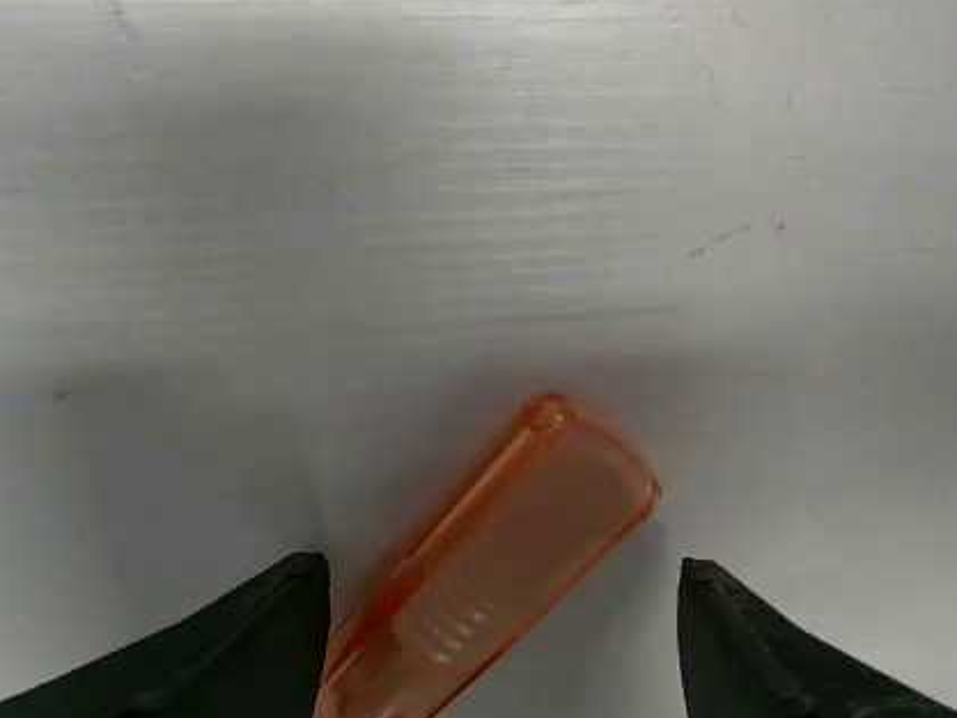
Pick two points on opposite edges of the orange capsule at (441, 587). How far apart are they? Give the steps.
True size ≈ 2.4 cm
Edges: (400, 546), (504, 649)
Size in pixels = √((504 − 400)² + (649 − 546)²) = 146 px
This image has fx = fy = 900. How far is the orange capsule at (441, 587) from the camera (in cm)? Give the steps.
Distance from the camera = focal length × true size / size in pixels = 900 × 2.4 / 146 = 14.8 cm
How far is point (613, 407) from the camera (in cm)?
14.8
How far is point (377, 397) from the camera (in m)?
0.139
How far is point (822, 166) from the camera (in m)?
0.137
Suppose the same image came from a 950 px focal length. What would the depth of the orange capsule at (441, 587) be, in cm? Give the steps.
Distance from the camera = focal length × true size / size in pixels = 950 × 2.4 / 146 = 15.6 cm
